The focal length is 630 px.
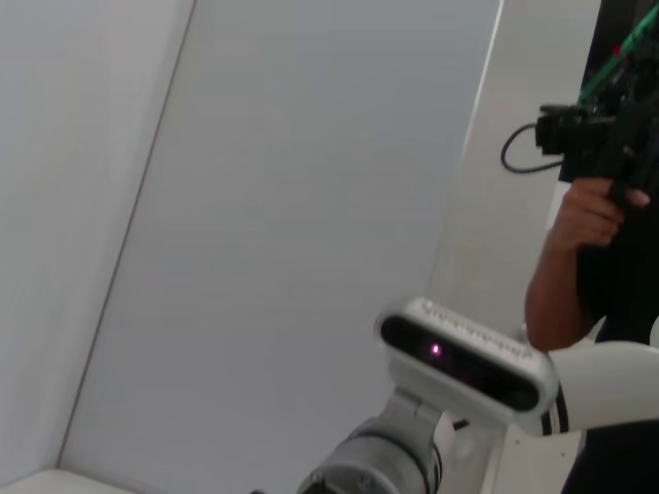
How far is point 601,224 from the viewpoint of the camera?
2.205ft

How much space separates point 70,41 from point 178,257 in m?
0.29

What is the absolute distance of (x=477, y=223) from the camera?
178.9 cm

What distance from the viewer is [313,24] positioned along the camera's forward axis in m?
0.81

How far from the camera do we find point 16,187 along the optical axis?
22.47 inches

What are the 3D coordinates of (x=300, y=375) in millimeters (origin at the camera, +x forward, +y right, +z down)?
(760, -27, 152)

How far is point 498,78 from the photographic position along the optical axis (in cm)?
181.2

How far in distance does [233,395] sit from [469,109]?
45.8 cm

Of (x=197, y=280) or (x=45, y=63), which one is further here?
(x=197, y=280)

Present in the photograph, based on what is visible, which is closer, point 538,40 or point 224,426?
point 224,426

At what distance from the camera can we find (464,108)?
0.78 m

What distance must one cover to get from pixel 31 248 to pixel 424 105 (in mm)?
480

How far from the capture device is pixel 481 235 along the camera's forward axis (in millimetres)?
1785

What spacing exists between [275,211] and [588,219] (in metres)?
0.36

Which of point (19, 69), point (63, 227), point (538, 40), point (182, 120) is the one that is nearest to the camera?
point (19, 69)

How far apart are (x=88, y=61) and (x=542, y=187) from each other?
1.44 m

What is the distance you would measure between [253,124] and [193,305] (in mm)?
243

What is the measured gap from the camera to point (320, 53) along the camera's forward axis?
807 millimetres

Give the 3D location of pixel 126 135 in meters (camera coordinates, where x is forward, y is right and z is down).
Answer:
(0.750, -0.234, -0.136)

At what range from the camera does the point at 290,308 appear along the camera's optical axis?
2.530 ft

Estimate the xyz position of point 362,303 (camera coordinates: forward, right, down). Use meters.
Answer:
(0.763, 0.049, 0.065)

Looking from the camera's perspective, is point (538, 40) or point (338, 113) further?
point (538, 40)

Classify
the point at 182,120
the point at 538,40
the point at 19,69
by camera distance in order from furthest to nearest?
the point at 538,40
the point at 182,120
the point at 19,69
